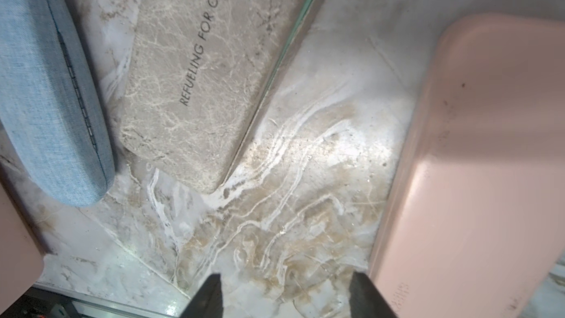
Q1. How far sideways must you move the gripper to be aligned with the light blue fabric case at 21,33? In cm, please.
A1. Seen from the wrist camera, the light blue fabric case at 21,33 is offset from the fingertips by 14.3 centimetres left.

Q2. Robot, how far up or down in your own frame do you need to shift to line up with the pink case at 544,97? In cm, please.
A2. Aligning the fingers with the pink case at 544,97, as seen in the wrist camera, takes a vertical move of 5.5 centimetres up.

Q3. in gripper frame, up/down to the light blue fabric case at 21,33? In cm, please.
A3. According to the wrist camera, the light blue fabric case at 21,33 sits relative to the claw's center line at 6.7 centimetres up.

Q4. left or right for the pink case at 544,97
A4. To grasp the pink case at 544,97, the jaws have to slide right.

Q5. how much further does the gripper need to advance to be level with the pink case at 544,97
In cm, please.
A5. Along the tool axis, the pink case at 544,97 sits beyond the tool tip by 3.0 centimetres.

Q6. How far in front of the end effector tip, along its axis, is the light blue fabric case at 21,33? In cm, please.
A6. Measured along the approach axis, the fingertips are short of the light blue fabric case at 21,33 by 8.8 centimetres.

